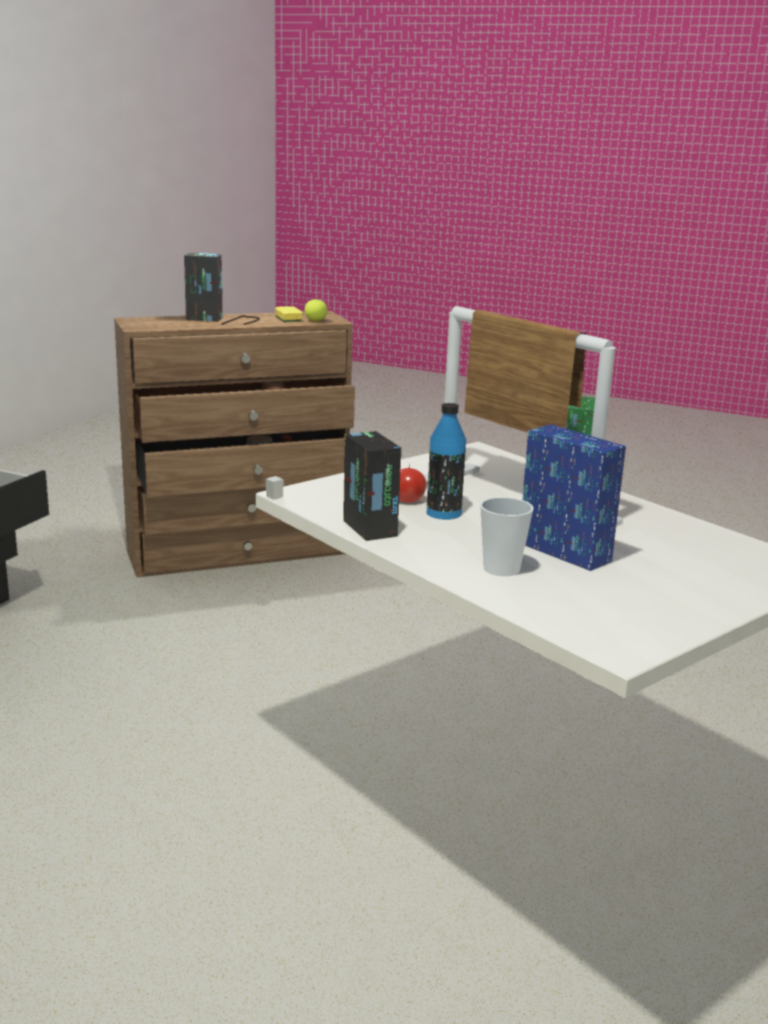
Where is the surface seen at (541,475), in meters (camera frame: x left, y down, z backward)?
(-0.258, -0.060, -1.759)

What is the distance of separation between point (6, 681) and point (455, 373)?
1347 millimetres

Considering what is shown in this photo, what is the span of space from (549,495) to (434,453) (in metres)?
0.238

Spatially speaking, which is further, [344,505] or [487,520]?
[344,505]

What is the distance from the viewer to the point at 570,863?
79.94 inches

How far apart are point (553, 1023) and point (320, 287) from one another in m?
4.668

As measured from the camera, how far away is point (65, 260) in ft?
14.386

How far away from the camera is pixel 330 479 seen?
6.910 ft

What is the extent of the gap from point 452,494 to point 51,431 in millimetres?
3000

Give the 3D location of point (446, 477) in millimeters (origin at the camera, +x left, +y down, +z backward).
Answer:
(-110, -61, -1894)

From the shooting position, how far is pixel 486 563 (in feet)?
5.598

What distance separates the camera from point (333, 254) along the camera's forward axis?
574.6 cm

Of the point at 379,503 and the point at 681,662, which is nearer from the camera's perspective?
the point at 681,662

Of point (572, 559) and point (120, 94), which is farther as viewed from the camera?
point (120, 94)

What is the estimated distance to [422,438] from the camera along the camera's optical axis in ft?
15.010

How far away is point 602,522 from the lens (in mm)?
1713

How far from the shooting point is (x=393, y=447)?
70.09 inches
